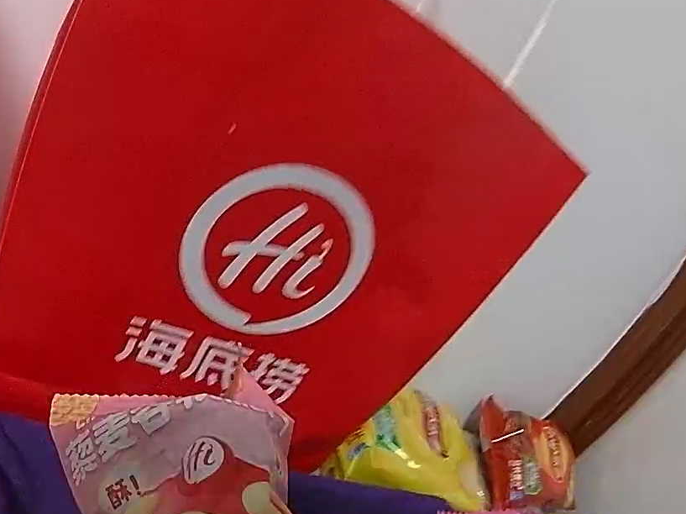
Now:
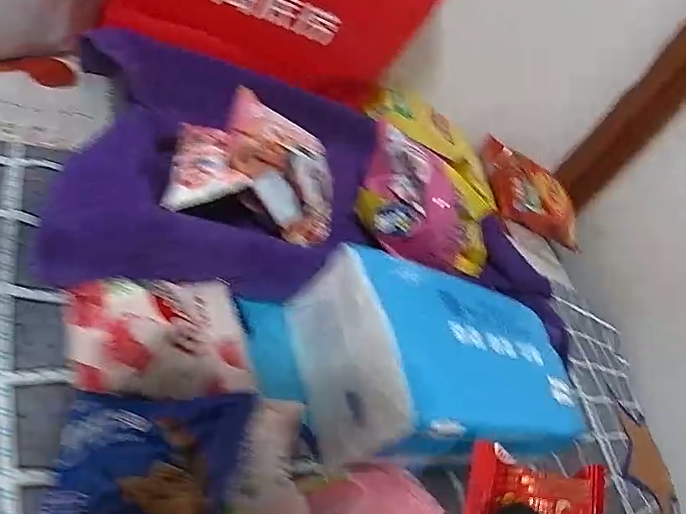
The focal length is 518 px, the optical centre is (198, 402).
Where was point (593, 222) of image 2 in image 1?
[602, 470]
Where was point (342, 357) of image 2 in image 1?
out of view
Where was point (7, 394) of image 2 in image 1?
out of view
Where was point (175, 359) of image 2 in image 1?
out of view
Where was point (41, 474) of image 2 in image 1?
out of view
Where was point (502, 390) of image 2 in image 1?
out of view
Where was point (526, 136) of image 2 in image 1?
[530, 386]
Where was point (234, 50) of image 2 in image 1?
hidden
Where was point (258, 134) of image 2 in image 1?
out of view
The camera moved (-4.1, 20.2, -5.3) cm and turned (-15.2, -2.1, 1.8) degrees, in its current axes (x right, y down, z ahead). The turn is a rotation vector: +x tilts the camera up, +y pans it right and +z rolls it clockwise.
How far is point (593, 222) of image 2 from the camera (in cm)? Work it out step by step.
Match in image 1: (602, 470)
Lens distortion: too large to triangulate
Depth ~ 58.2 cm
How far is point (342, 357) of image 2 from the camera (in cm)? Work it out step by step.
Match in image 1: out of view, so can't triangulate
Depth ~ 20.9 cm
